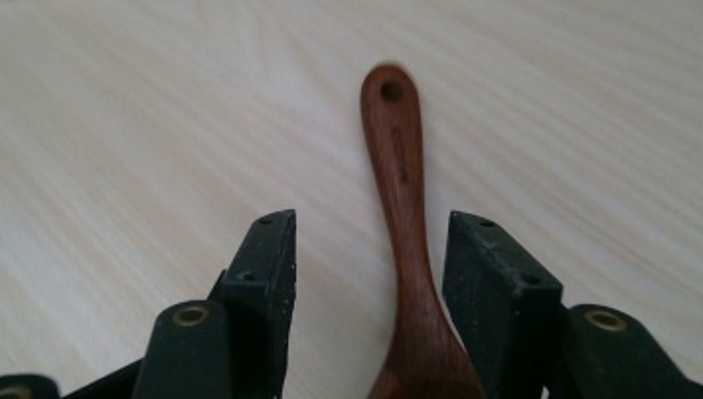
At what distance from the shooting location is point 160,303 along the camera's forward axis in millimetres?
155

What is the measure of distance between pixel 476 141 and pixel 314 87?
0.242 ft

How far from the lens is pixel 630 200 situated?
17.8cm

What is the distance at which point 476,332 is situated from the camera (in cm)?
8.5

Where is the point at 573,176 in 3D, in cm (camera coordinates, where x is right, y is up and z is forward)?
(9.1, 0.9, 18.1)

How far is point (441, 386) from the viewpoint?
130mm

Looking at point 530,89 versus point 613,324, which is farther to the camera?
point 530,89

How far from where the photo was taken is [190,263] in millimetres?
161

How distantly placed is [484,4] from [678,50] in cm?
8.9

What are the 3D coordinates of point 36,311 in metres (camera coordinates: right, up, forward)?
(-0.117, -0.041, 0.151)

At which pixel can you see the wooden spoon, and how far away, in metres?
(401, 220), 0.163 metres

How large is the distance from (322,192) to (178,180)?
60 mm

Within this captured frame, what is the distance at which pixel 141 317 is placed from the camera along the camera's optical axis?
0.153 m

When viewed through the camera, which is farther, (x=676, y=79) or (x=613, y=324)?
(x=676, y=79)

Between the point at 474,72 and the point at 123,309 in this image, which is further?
the point at 474,72

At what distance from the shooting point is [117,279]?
15.7 centimetres

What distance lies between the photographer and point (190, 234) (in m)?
0.165

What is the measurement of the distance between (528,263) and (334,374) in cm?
9.5
